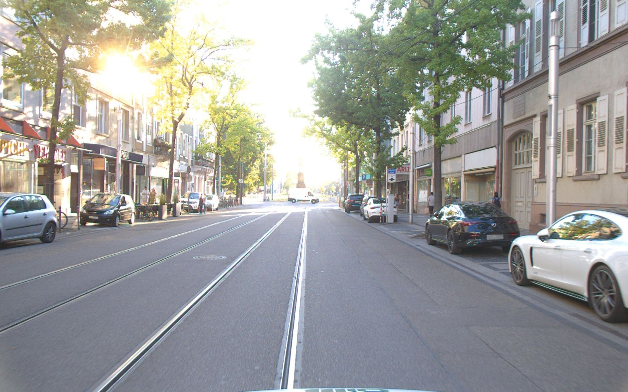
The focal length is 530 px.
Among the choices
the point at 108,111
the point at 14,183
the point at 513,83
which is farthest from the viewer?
the point at 108,111

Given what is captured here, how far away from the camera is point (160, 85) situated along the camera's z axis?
39.8 m

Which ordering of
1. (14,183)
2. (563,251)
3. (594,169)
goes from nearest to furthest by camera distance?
1. (563,251)
2. (594,169)
3. (14,183)

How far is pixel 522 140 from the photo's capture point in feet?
78.1

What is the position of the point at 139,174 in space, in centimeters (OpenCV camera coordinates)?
(-1384, -136, 4065)

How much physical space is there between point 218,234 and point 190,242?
3.35m

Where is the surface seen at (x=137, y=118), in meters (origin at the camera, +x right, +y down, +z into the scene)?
(-14.58, -5.74, 42.39)

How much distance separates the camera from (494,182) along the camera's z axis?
3120 cm

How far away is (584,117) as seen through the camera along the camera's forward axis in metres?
18.1

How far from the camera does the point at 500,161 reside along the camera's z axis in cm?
2546

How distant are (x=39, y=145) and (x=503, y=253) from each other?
2326cm

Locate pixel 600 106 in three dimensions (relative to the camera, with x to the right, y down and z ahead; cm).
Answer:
(894, -261, 1678)

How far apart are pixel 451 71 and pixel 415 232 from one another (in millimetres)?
6995

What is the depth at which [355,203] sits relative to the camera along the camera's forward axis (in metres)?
49.8

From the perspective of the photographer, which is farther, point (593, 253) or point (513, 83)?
point (513, 83)

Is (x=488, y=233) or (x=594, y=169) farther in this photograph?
(x=594, y=169)

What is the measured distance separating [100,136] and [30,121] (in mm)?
8761

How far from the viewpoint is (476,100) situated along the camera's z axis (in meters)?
29.2

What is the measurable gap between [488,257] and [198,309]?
372 inches

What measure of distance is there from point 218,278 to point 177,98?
33615 millimetres

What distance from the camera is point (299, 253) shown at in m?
13.8

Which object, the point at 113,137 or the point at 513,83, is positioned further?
the point at 113,137

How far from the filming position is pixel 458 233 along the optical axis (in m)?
14.4
